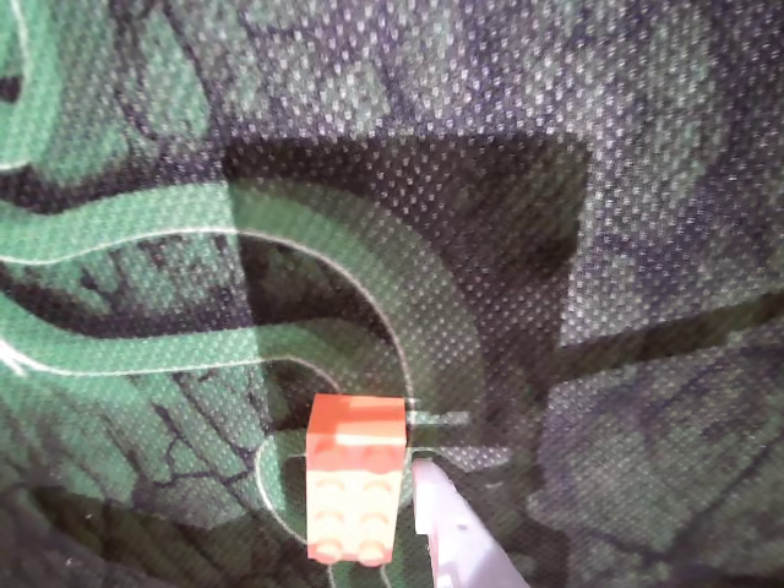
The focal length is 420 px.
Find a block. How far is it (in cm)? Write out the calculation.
Pixel: (355, 444)
Opposite edges: (306, 480), (401, 480)
Apparent size = 401 - 306 = 95 px
Physical size ≈ 1.9 cm
Depth = focal length · physical size / apparent size = 420 · 1.9 / 95 = 8.4 cm
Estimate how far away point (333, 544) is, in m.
0.093
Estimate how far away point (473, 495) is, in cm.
10.2
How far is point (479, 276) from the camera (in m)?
0.075
